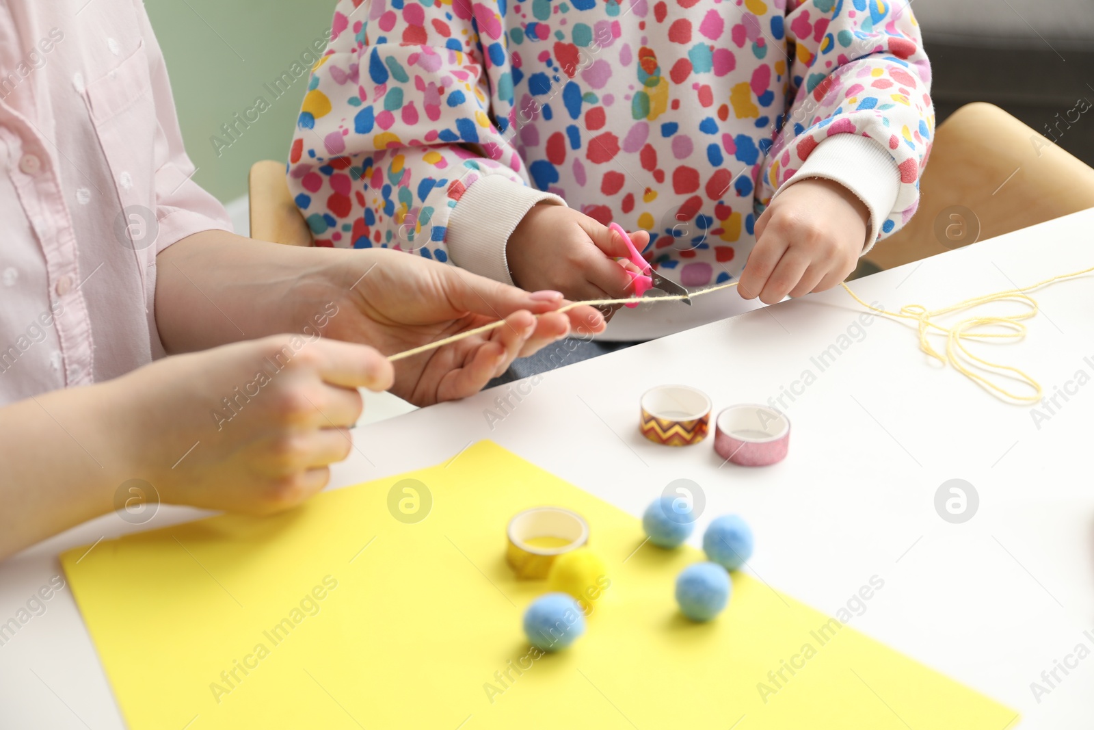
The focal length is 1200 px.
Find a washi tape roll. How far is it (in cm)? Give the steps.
Location: (543, 538)
Edge pixels: (507, 559), (581, 516)
Apparent size = √((581 - 507)² + (559 - 516)²) = 86 px
True size ≈ 4.4 cm
Depth = focal length · true size / apparent size = 1200 · 4.4 / 86 = 61.4 cm
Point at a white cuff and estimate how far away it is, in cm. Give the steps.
Location: (856, 175)
Edge pixels: (816, 148), (895, 202)
Apparent size = √((895 - 816)² + (202 - 148)²) = 96 px
True size ≈ 6.9 cm
Depth = focal length · true size / apparent size = 1200 · 6.9 / 96 = 86.2 cm
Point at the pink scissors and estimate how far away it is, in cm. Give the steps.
Location: (648, 275)
Edge pixels: (608, 226), (688, 306)
Apparent size = √((688 - 608)² + (306 - 226)²) = 113 px
True size ≈ 8.0 cm
Depth = focal length · true size / apparent size = 1200 · 8.0 / 113 = 85.0 cm
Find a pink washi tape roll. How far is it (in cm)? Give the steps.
Location: (752, 434)
Edge pixels: (714, 432), (789, 438)
Apparent size = √((789 - 714)² + (438 - 432)²) = 75 px
True size ≈ 4.2 cm
Depth = focal length · true size / apparent size = 1200 · 4.2 / 75 = 67.2 cm
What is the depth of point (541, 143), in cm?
103.9
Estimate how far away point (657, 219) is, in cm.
103.1
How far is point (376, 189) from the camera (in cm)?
98.9
